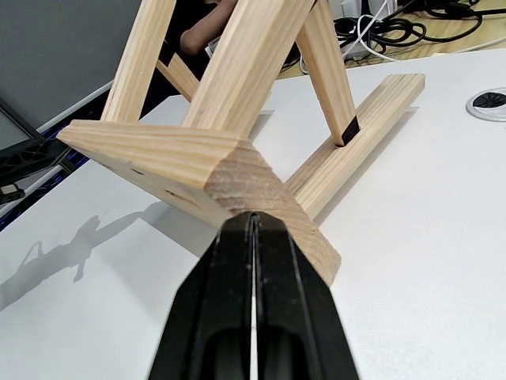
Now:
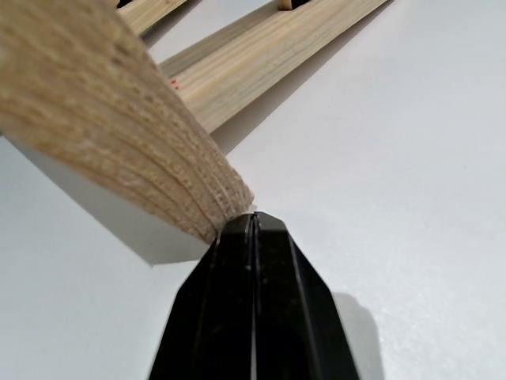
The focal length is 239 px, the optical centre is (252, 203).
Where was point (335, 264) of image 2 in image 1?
[407, 308]
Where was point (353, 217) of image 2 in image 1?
[411, 279]
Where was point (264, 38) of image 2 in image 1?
[334, 171]
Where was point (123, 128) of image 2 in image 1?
[301, 249]
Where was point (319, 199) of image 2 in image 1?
[387, 268]
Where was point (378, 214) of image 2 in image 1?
[427, 277]
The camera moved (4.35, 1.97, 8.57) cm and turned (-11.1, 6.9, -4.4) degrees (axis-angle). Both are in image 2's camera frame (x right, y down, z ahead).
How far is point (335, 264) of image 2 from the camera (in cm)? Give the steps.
Same point in image 1: (407, 308)
Lens distortion: small
Corrected for the turn = (407, 308) rotated by (11.1, -6.9, 4.4) degrees = (355, 261)
Shift in x = 355 - 335 = 20 px
Pixels from centre = 355 - 252 = 103 px
Depth = (focal length × move right - pixels from centre × move ahead) / shift = (239 × 4.35 - 103 × 8.57) / 20 = (1039.65 - 882.71) / 20 = 156.94 / 20 = 7.8 cm
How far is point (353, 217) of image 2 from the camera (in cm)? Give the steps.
Same point in image 1: (411, 279)
Lens distortion: small
Corrected for the turn = (411, 279) rotated by (11.1, -6.9, 4.4) degrees = (363, 237)
Shift in y = 237 - 217 = 20 px
Pixels from centre = 237 - 203 = 34 px
Depth = (focal length × move down - pixels from centre × move ahead) / shift = (239 × 1.97 - 34 × 8.57) / 20 = (470.83 - 291.38) / 20 = 179.45 / 20 = 9.0 cm
